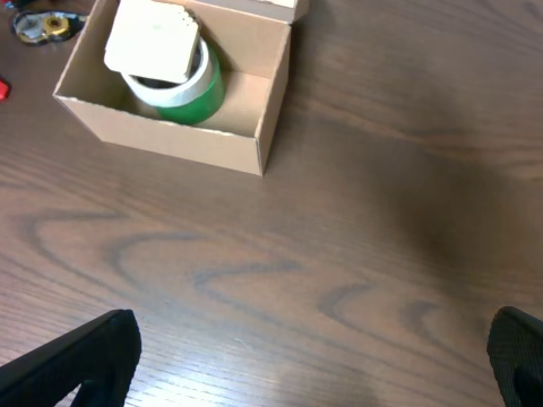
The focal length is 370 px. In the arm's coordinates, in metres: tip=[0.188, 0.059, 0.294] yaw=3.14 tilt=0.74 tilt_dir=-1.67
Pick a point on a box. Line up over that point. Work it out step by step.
Box: at (226, 141)
Spot straight below the gripper: (288, 323)
Error right in the picture: about -0.063 m
Error up in the picture: about 0.162 m
Picture right, in the arm's axes = (cos(yaw), sin(yaw)) = (cos(3.14), sin(3.14)) = (-1.000, 0.002)
Picture up, in the arm's axes = (-sin(yaw), cos(yaw)) = (-0.002, -1.000)
Move = error right * picture right + error up * picture up = -0.063 * (-1.000, 0.002) + 0.162 * (-0.002, -1.000) = (0.063, -0.162) m
New position = tip + move = (0.188, 0.059) + (0.063, -0.162) = (0.251, -0.103) m
Length of the move = sqrt(0.063^2 + (-0.162)^2) = 0.174 m
Lined up already (within 0.02 m)? 0.174 >= 0.02, so no
